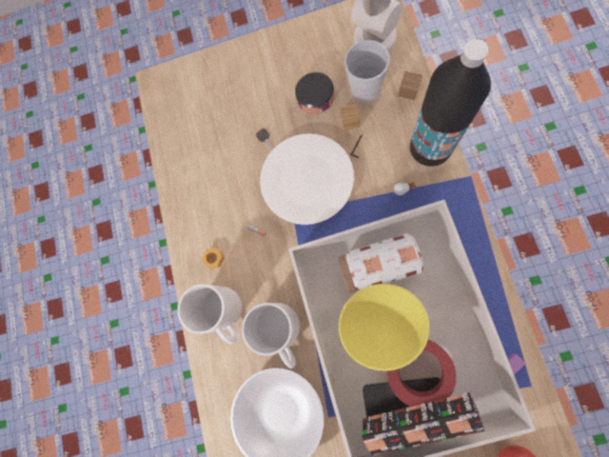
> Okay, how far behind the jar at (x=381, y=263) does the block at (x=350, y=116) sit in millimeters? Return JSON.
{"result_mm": 111}
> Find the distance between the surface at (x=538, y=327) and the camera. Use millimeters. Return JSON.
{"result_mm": 1422}
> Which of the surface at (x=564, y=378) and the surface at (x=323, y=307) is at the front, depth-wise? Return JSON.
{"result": "surface at (x=323, y=307)"}
